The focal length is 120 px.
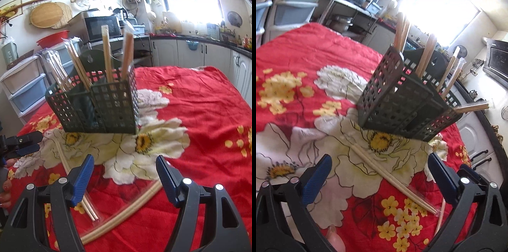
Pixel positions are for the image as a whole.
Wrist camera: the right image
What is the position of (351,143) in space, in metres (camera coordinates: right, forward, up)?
(-0.041, 0.155, -0.024)

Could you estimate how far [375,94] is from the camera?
0.159 meters

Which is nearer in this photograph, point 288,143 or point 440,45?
point 288,143

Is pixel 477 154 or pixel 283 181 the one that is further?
pixel 477 154

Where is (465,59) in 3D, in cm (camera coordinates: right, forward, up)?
(171.0, 171.0, 134.1)

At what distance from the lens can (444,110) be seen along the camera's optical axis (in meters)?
0.180

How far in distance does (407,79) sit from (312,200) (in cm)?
14.8

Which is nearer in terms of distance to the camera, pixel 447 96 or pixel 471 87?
pixel 447 96

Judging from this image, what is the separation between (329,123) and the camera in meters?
0.143

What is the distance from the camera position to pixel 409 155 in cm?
20.2

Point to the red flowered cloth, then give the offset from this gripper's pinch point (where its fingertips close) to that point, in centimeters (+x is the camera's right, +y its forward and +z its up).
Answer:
(304, 50), offset (-18.3, 7.3, 21.7)

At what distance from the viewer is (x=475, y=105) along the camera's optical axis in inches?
7.16

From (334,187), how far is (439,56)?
10.18 inches

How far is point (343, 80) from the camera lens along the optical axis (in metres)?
0.215

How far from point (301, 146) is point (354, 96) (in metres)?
0.139

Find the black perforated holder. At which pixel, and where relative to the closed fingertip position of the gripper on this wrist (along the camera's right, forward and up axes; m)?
[397,104], offset (0.026, 0.026, 0.060)

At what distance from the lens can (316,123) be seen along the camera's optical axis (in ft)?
0.426

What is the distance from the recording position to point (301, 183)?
61mm

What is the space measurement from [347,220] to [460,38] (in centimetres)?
285.9
